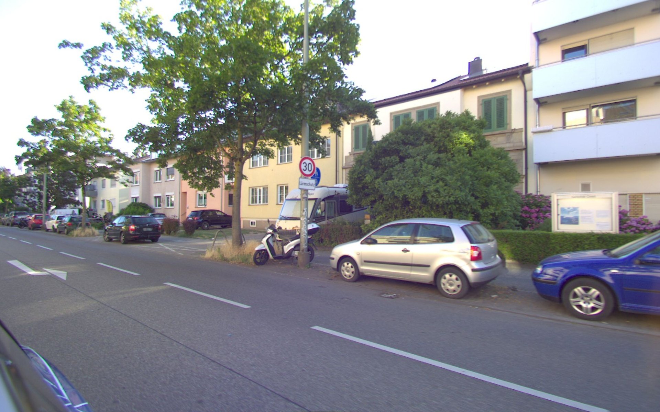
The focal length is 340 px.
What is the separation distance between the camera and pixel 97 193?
182 ft

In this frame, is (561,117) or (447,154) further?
(561,117)

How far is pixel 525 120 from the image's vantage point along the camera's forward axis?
15894 millimetres

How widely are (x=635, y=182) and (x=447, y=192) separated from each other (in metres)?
9.26

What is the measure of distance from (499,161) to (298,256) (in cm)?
703

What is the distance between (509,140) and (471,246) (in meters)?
12.3

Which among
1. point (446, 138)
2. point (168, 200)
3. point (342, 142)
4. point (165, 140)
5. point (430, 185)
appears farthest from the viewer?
point (168, 200)

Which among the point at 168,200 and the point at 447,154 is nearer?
the point at 447,154

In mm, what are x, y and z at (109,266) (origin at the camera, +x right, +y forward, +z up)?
(-6175, 9832, -1719)

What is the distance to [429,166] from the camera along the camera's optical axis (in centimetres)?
1077

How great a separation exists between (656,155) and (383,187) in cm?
1094

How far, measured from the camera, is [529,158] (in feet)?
51.8

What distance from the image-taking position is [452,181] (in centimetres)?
1003

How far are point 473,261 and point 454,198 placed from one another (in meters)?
4.03

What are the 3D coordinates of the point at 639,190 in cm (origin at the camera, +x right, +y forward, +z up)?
(1227, 1336, 56)

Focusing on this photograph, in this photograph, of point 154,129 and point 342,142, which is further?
point 342,142

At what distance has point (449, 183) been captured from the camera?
1038 cm

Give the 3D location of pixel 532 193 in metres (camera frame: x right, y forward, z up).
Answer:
(9.50, 15.70, 0.49)

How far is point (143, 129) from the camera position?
1195cm

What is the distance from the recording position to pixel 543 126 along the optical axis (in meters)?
14.0

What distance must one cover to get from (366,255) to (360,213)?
10151mm

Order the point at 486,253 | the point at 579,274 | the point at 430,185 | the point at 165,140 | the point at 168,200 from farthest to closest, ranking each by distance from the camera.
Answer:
the point at 168,200 → the point at 165,140 → the point at 430,185 → the point at 486,253 → the point at 579,274

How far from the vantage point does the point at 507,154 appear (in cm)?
1169
